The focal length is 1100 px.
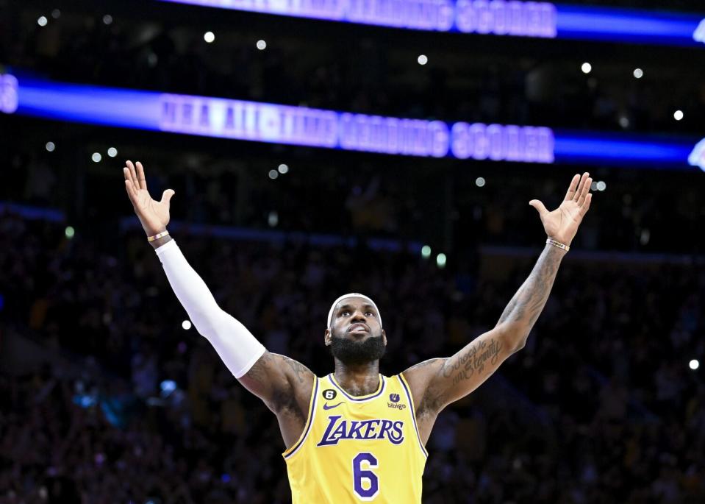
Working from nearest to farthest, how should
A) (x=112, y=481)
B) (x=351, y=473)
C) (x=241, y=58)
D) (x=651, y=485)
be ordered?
(x=351, y=473), (x=112, y=481), (x=651, y=485), (x=241, y=58)

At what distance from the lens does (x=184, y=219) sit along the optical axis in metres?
22.9

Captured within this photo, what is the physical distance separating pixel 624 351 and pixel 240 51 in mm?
10986

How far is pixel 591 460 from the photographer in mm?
18406

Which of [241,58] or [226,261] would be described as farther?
[241,58]

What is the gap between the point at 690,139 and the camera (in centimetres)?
2608

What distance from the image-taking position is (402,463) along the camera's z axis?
5184 millimetres

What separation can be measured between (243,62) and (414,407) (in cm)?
1994

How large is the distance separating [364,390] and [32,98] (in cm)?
1666

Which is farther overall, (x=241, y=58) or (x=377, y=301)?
(x=241, y=58)

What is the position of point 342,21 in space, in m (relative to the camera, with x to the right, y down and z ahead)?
(-0.21, -5.08, 24.39)

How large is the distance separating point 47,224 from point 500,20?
11441 mm

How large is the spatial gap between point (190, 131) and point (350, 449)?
1768 cm

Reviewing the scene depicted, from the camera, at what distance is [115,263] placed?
19578 millimetres

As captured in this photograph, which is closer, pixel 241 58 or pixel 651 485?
pixel 651 485

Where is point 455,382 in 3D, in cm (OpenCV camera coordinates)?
(52, 67, 561)

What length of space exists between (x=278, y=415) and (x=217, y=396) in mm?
11885

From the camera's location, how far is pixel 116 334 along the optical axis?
18.0 metres

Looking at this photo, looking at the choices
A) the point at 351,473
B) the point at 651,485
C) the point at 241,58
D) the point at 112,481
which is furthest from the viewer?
the point at 241,58

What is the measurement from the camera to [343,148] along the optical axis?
2331cm

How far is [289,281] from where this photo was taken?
66.0 ft

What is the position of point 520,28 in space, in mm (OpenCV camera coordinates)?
(3858, -5122, 25297)

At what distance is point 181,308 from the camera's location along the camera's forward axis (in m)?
18.4
